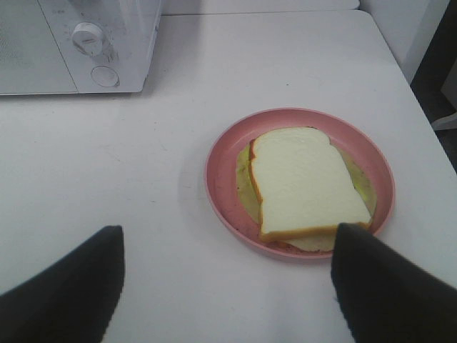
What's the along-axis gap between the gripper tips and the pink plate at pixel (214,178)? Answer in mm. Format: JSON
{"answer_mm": 285}
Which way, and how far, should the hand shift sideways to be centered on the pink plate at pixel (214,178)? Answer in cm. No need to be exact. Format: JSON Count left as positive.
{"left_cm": 1}
